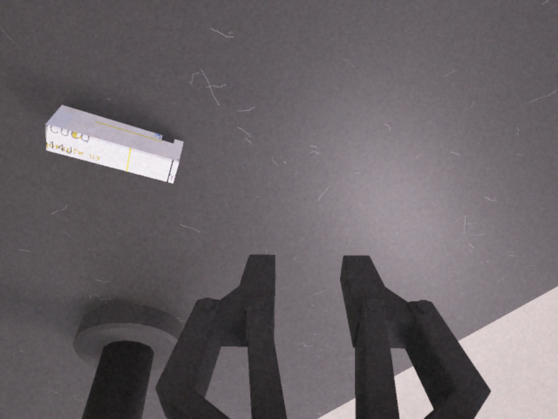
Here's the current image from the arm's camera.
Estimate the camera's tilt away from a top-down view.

43 degrees

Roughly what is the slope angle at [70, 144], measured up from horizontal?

0 degrees

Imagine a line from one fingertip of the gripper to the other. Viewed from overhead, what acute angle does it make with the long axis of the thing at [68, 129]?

23 degrees

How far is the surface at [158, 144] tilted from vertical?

0 degrees

